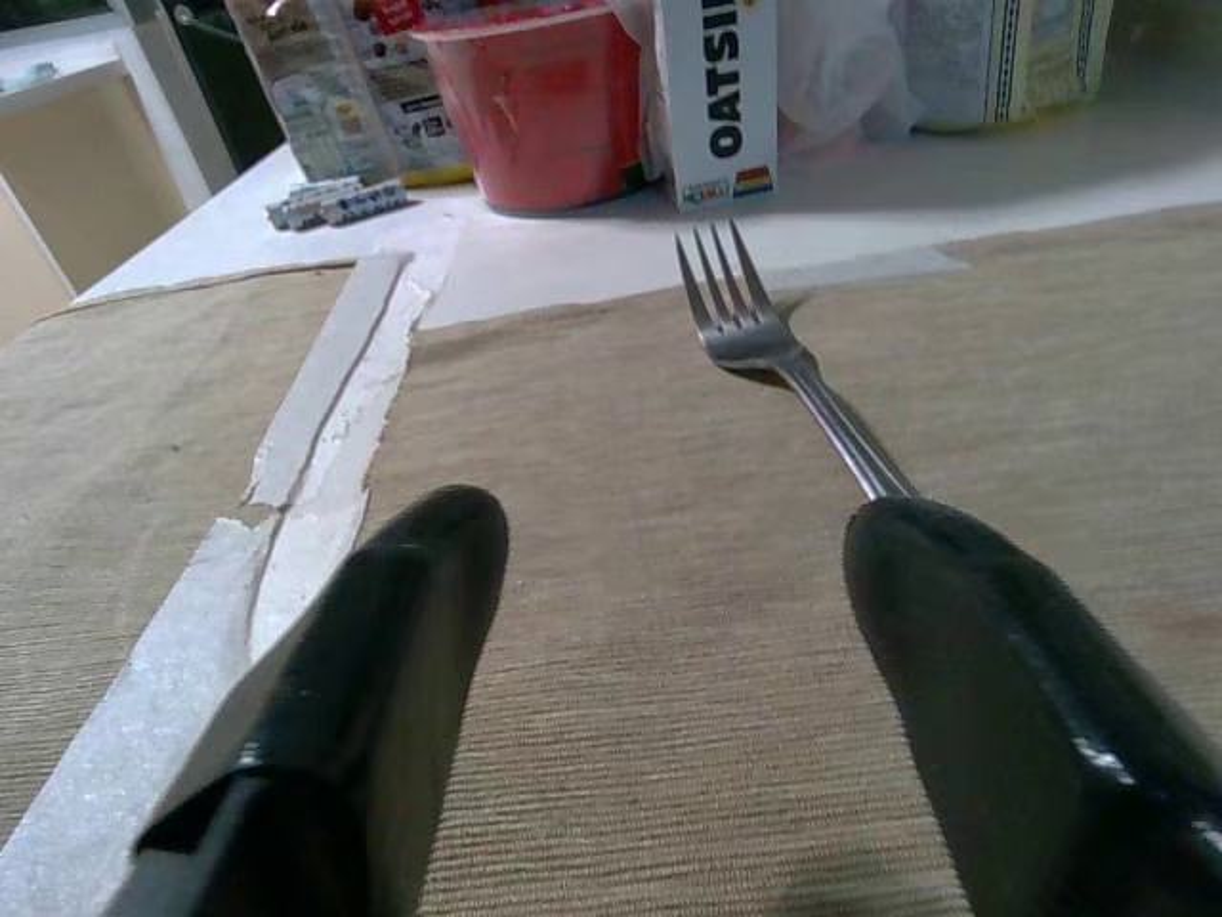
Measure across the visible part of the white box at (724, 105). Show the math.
True size ~ 4.6 cm
Endpoints: (667, 105), (776, 105)
Size in pixels = 776 - 667 = 109 px
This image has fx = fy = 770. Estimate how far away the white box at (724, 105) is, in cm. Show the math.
Depth = focal length * true size / size in pixels = 770 * 4.6 / 109 = 32.5 cm
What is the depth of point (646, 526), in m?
0.173
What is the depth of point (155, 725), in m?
0.150
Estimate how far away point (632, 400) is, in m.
0.218
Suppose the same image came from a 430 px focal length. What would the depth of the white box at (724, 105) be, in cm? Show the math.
Depth = focal length * true size / size in pixels = 430 * 4.6 / 109 = 18.1 cm
